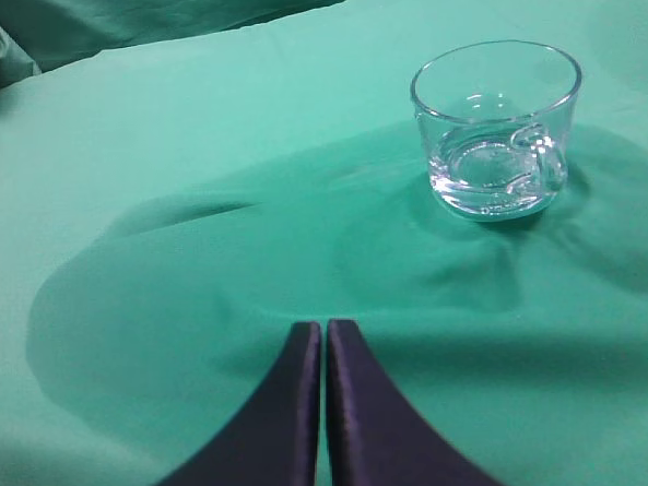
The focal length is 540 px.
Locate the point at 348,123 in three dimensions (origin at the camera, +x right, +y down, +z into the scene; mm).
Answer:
(20, -97, 433)

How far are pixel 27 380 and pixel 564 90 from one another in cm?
34.2

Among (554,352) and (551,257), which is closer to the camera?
(554,352)

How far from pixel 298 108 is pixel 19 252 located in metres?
0.25

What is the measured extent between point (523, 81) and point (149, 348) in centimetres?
27.0

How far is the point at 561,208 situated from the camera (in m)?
0.32

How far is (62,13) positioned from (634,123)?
2.138 ft

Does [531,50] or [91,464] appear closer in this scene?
[91,464]

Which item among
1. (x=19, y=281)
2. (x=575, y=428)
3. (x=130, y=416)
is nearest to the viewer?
(x=575, y=428)

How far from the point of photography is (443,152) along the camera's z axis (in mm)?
303

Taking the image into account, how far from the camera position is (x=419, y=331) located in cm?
27.4

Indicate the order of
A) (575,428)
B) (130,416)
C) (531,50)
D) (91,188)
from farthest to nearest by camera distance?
(91,188)
(531,50)
(130,416)
(575,428)

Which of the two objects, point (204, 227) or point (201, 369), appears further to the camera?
point (204, 227)

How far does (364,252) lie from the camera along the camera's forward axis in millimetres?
325

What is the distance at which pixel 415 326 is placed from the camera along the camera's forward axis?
0.28 m

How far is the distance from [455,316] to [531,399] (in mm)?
52

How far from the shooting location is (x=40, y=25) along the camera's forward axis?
66.4 centimetres

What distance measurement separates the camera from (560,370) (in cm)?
24.8

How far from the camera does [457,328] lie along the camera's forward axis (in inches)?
10.66

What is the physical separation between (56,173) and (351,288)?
1.008 ft

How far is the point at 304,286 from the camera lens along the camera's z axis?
314 mm

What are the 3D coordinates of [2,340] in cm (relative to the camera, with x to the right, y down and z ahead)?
(-19.6, 5.9, 33.1)

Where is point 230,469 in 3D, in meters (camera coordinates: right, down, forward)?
(-0.011, 0.028, 0.067)
